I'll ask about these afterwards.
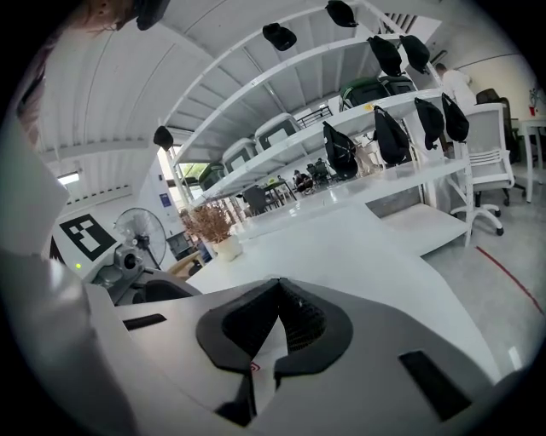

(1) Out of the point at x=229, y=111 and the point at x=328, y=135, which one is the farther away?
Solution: The point at x=229, y=111
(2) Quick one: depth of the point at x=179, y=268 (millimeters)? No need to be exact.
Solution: ~686mm
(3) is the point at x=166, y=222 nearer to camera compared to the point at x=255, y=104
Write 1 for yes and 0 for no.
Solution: 0
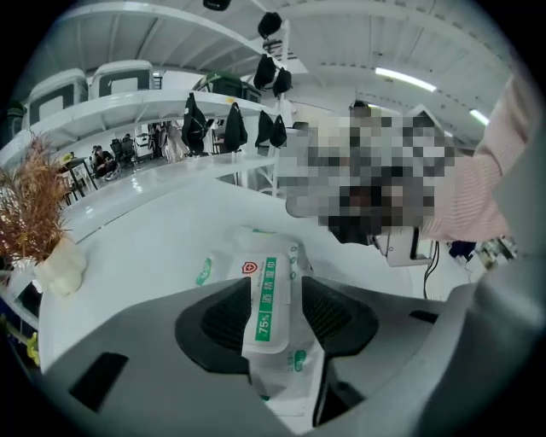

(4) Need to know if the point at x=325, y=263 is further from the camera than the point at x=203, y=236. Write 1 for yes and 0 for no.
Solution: 0
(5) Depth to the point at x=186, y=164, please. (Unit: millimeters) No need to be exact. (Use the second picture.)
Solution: ~820mm
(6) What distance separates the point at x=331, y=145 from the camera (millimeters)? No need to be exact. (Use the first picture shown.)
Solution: ~486mm
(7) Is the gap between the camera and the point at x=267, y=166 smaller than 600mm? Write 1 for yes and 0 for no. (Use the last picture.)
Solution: 0
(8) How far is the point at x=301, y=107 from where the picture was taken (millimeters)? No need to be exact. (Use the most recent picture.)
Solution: ~3191mm
